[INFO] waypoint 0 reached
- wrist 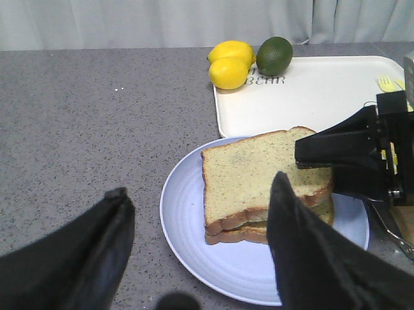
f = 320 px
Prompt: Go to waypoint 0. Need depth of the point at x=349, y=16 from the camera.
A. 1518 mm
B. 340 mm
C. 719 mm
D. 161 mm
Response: C. 719 mm

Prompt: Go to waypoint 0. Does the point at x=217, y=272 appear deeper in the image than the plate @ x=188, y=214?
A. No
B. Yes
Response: A. No

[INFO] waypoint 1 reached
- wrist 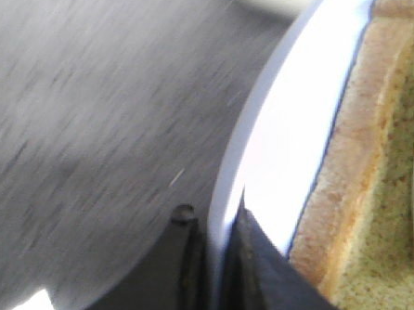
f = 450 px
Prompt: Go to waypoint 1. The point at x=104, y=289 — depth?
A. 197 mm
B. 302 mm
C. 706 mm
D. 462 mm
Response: A. 197 mm

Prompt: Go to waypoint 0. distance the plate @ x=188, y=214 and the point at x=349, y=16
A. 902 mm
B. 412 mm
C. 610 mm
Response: C. 610 mm

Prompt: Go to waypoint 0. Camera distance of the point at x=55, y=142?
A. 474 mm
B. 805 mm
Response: A. 474 mm

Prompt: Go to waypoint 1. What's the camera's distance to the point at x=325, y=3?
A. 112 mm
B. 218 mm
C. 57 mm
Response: A. 112 mm

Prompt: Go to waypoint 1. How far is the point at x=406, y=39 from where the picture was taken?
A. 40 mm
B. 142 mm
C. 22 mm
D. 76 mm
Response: B. 142 mm

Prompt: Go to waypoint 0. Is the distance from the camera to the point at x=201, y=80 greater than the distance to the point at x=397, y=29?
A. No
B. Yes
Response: A. No

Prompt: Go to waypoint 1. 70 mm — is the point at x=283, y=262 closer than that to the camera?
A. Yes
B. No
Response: B. No

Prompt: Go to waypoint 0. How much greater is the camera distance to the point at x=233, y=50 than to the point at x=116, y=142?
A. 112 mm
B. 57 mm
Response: A. 112 mm

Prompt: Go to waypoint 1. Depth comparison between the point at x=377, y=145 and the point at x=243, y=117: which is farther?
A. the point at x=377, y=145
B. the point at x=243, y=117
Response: A. the point at x=377, y=145

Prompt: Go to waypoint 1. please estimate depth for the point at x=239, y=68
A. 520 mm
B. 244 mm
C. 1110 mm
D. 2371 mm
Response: B. 244 mm

